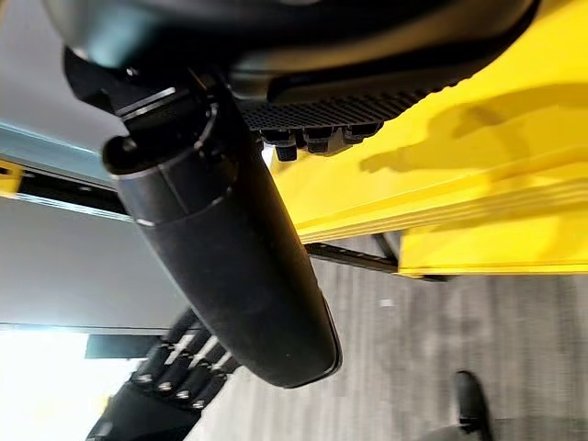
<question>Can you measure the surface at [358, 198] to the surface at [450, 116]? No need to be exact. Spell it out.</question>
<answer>Four inches.</answer>
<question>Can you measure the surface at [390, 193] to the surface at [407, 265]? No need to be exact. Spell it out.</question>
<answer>Eighteen inches.</answer>
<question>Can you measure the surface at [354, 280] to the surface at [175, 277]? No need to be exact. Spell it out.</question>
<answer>Forty-three inches.</answer>
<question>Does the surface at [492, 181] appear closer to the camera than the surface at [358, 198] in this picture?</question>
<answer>Yes.</answer>
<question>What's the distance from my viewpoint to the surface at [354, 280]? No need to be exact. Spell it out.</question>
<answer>Forty-three inches.</answer>
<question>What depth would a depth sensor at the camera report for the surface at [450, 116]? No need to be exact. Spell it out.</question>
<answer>Nine inches.</answer>
